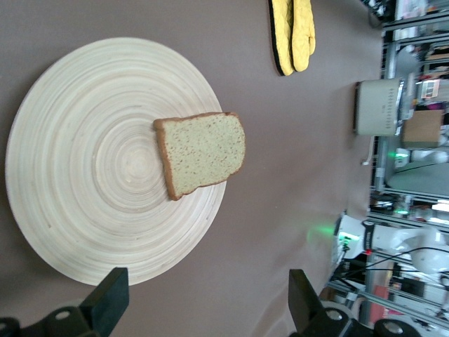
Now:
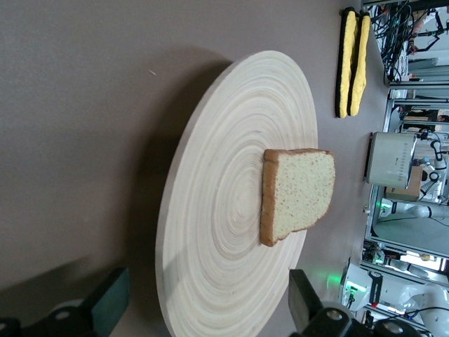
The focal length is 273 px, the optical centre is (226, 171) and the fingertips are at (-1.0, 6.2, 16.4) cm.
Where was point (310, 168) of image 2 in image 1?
[208, 130]
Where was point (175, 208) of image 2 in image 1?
[23, 175]
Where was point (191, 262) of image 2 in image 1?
[71, 215]
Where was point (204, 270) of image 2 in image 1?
[93, 221]
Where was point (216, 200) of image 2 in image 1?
[96, 167]
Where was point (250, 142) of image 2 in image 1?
[130, 116]
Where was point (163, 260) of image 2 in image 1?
[17, 211]
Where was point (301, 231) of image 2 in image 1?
[212, 185]
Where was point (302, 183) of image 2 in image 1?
[201, 144]
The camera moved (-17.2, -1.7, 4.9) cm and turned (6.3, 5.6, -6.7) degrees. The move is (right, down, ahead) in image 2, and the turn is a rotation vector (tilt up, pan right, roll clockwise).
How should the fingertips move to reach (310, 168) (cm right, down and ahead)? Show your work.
Match in image 1: (208, 130)
Lens distortion: small
Without the rotation = (208, 130) rotated by (-6.3, -5.6, 6.7) degrees = (184, 157)
Shift in x = 184 - 310 = -126 px
Pixels from centre = 184 - 226 = -42 px
Depth = (focal length · move right - pixels from centre · move ahead) / shift = (273 · (-17.2) - (-42) · 4.9) / (-126) = (-4695.6 - (-205.8)) / (-126) = -4489.8 / (-126) = 35.6 cm
Right of the camera = (x - centre x) · depth / focal length = (310 - 226) · 35.6 / 273 = 11.0 cm
Down from the camera = (y - centre y) · depth / focal length = (168 - 171) · 35.6 / 273 = -0.4 cm
Offset = (right, down, depth) - fingertips = (11.0, -0.4, 35.6) - (-1.0, 6.2, 16.4) = (12.0, -6.6, 19.2) cm
Between the fingers? no
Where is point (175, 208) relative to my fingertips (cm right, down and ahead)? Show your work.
Match in image 1: (23, 175)
Lens distortion: small
Without the rotation = (23, 175) rotated by (-6.3, -5.6, 6.7) degrees = (-23, 179)
Shift in x = -23 - 175 = -198 px
Pixels from centre = -23 - 226 = -249 px
Depth = (focal length · move right - pixels from centre · move ahead) / shift = (273 · (-17.2) - (-249) · 4.9) / (-198) = (-4695.6 - (-1220.1)) / (-198) = -3475.5 / (-198) = 17.6 cm
Right of the camera = (x - centre x) · depth / focal length = (175 - 226) · 17.6 / 273 = -3.3 cm
Down from the camera = (y - centre y) · depth / focal length = (208 - 171) · 17.6 / 273 = 2.4 cm
Offset = (right, down, depth) - fingertips = (-3.3, 2.4, 17.6) - (-1.0, 6.2, 16.4) = (-2.3, -3.8, 1.2) cm
Between the fingers? no
